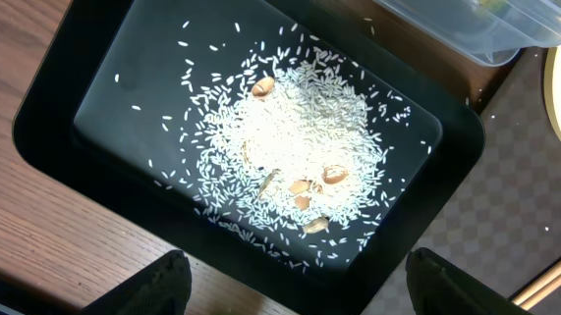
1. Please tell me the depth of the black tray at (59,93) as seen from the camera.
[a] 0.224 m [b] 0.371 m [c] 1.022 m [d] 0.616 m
a
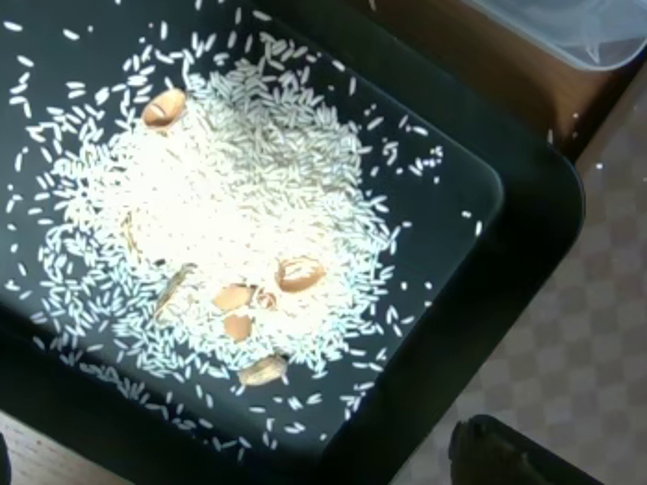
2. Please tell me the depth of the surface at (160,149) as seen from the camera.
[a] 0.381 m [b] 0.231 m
b
